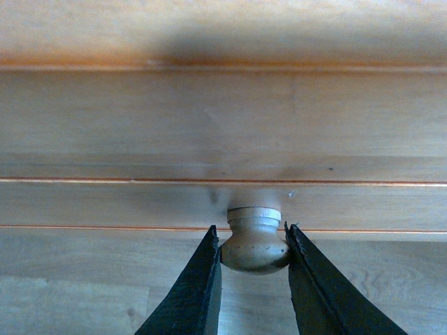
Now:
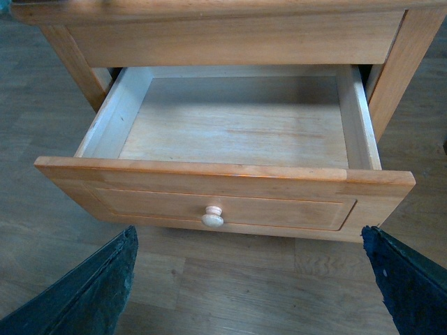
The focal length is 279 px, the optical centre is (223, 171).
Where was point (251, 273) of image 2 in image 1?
[254, 304]
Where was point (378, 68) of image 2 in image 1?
out of view
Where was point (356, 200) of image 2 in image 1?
out of view
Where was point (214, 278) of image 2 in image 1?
hidden
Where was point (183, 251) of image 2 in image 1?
[143, 276]
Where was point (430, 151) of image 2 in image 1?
out of view
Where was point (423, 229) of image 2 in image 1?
out of view
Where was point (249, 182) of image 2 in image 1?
out of view
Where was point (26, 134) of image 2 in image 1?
out of view
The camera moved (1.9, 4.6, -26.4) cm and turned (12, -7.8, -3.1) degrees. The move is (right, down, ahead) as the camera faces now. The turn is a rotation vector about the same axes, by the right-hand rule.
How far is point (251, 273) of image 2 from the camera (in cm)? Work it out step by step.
Same point in image 1: (254, 304)
Lens distortion: small
Without the rotation = (254, 304) rotated by (-12, 7.8, 3.1) degrees = (290, 393)
Shift in y = 393 - 273 = 120 px
Pixels from centre = 393 - 171 = 222 px
Depth = (focal length · move down - pixels from centre · move ahead) / shift = (279 · 4.6 - 222 · (-26.4)) / 120 = (1283.4 - (-5860.8)) / 120 = 7144.2 / 120 = 59.5 cm
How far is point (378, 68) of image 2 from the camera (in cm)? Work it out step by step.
Same point in image 1: out of view, so can't triangulate
Depth ≈ 33.1 cm
